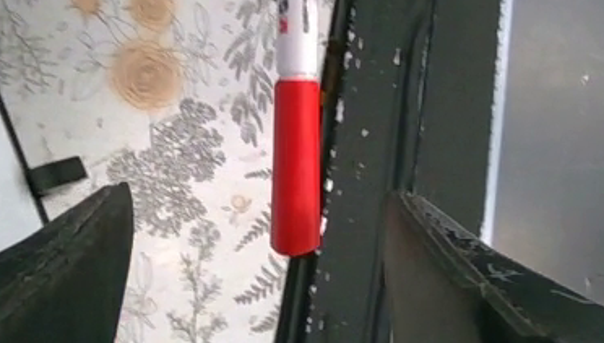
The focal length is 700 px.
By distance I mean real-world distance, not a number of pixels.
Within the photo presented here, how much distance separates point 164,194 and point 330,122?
4.68 inches

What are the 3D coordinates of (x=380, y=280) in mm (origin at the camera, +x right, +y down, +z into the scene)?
(49, 68, 449)

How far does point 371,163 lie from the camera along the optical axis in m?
0.457

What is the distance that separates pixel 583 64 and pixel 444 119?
5.78 inches

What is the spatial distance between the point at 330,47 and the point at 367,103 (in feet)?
0.143

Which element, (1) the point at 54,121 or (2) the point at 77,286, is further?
(1) the point at 54,121

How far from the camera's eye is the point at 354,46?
1.509 feet

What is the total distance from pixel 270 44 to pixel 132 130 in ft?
0.343

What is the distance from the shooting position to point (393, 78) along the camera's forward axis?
1.546 ft

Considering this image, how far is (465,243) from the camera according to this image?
0.368 ft

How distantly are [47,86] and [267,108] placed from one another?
130 millimetres

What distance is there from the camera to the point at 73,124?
37.7cm

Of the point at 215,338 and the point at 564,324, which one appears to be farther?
the point at 215,338

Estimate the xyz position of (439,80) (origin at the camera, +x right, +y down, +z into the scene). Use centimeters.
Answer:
(9.4, -6.4, 48.5)

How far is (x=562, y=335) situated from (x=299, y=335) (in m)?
0.358

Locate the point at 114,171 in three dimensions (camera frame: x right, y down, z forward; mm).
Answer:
(-105, 0, 384)

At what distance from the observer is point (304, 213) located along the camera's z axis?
16.9 centimetres

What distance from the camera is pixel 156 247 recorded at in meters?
0.391

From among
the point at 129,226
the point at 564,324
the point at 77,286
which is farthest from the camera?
the point at 129,226

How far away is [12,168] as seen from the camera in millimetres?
331

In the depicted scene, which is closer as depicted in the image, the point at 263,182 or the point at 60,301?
the point at 60,301

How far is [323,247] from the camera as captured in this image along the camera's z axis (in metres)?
0.435

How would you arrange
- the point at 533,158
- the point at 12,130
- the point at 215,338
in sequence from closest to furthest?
the point at 12,130
the point at 215,338
the point at 533,158
